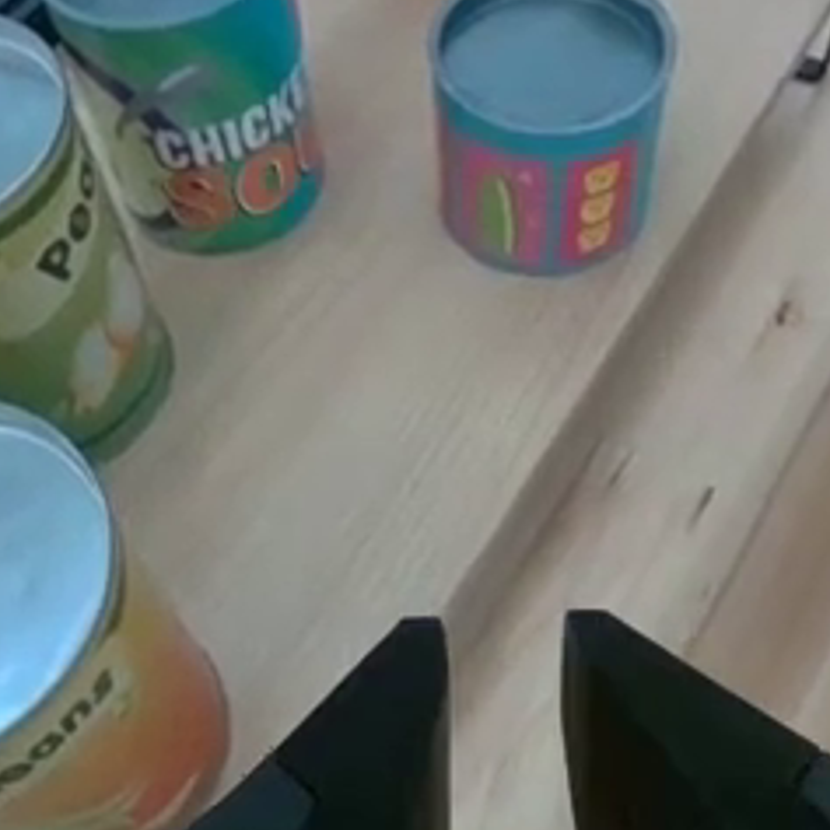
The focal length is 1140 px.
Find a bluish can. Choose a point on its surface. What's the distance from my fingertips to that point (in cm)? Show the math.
Where the fingertips would meet: at (500, 665), depth ≈ 11.0 cm
Bluish can: at (551, 36), depth ≈ 30.2 cm
Forward = object depth - fingertip depth = 30.2 - 11.0 = 19.2 cm
Right of the fingertips ≈ 3.1 cm
Down from the fingertips ≈ -13.4 cm
Total distance = sqrt(forward^2 + right^2 + down^2) = sqrt(19.2^2 + 3.1^2 + (-13.4)^2) = 23.6 cm
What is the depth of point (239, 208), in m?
0.323
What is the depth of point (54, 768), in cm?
19.0
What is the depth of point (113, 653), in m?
0.190
